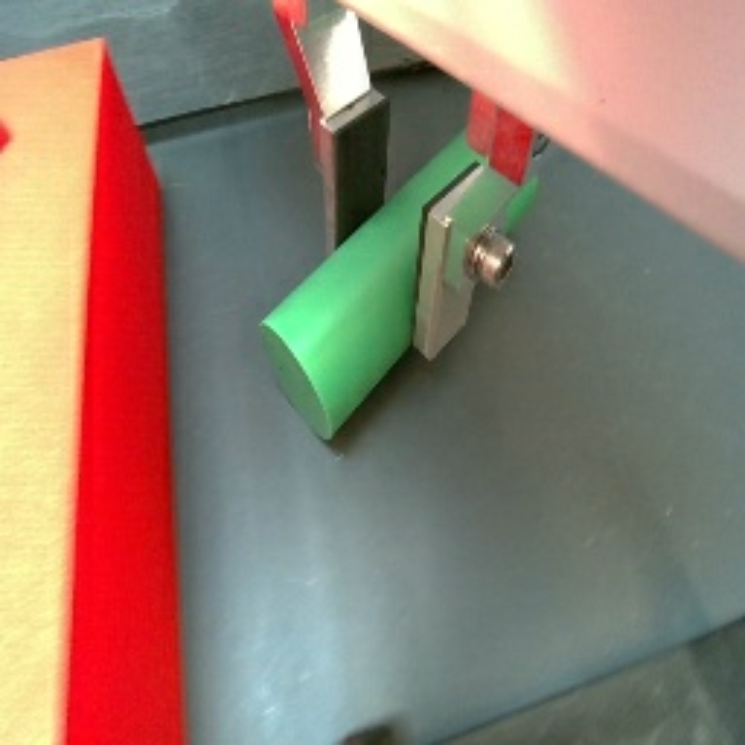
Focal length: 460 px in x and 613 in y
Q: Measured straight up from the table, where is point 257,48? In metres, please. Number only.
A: 0.020
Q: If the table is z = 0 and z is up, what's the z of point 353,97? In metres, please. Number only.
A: 0.054
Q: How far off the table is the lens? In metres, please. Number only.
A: 0.125
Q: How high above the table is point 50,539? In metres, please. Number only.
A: 0.050
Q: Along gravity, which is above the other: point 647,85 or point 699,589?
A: point 647,85
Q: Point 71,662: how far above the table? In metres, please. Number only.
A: 0.048
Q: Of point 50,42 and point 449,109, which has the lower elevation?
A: point 449,109
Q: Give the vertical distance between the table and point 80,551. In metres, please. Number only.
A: 0.047
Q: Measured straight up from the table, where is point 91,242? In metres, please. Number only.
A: 0.048
